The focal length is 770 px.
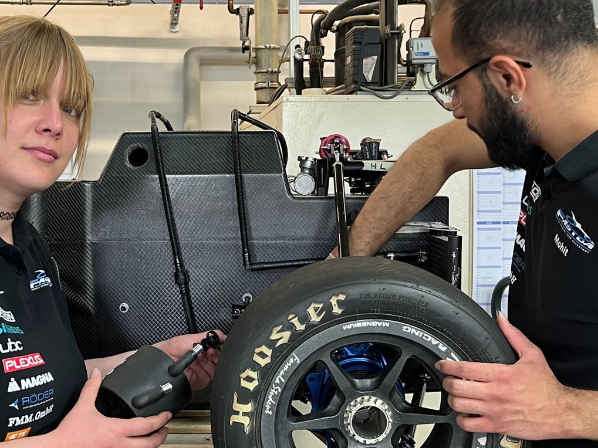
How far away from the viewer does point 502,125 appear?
120 cm

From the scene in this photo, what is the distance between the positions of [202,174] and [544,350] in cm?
63

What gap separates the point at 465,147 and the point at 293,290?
56 centimetres

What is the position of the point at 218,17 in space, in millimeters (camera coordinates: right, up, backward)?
(-440, 1106, -4226)

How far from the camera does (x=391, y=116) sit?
8.56ft

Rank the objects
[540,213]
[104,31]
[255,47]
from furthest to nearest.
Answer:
[104,31], [255,47], [540,213]

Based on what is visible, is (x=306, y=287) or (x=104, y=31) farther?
(x=104, y=31)

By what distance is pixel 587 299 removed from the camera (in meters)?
1.16

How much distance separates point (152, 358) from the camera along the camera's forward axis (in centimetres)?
107

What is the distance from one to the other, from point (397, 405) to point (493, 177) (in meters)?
1.75

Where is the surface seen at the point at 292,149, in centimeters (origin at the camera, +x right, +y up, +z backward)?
(-3, 24, -258)

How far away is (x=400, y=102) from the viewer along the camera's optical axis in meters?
2.62

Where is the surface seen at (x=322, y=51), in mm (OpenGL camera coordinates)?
(72, 585, -2734)

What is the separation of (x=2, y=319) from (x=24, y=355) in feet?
0.19

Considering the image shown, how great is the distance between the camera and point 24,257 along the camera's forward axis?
44.4 inches

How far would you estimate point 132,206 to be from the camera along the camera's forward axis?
1.35 meters

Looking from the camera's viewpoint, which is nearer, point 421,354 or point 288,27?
point 421,354

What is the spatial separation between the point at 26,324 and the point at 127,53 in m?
3.31

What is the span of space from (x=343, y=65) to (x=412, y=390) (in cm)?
155

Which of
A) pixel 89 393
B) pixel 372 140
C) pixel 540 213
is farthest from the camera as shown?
pixel 372 140

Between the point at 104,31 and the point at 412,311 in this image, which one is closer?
the point at 412,311

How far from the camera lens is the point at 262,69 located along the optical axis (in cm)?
299

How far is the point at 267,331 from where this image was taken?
1.04 meters
